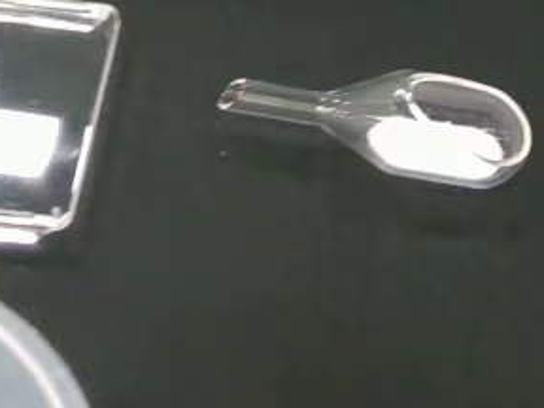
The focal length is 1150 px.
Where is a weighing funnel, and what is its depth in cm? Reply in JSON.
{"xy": [425, 133], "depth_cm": 39.5}
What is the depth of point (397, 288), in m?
0.374
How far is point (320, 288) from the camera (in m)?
0.371
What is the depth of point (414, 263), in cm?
37.9
